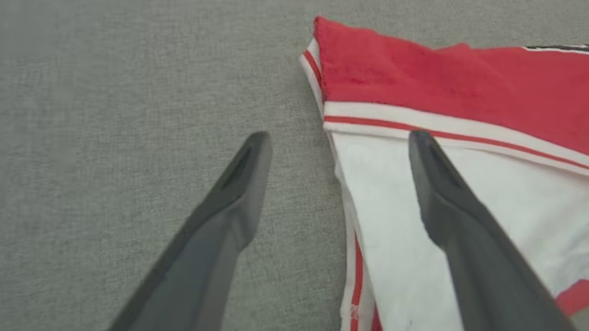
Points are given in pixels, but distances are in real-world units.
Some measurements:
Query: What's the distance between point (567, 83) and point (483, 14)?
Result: 74 millimetres
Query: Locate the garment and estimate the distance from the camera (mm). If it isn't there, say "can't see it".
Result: (512, 115), 179 millimetres
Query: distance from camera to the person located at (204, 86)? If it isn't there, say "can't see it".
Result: can't see it
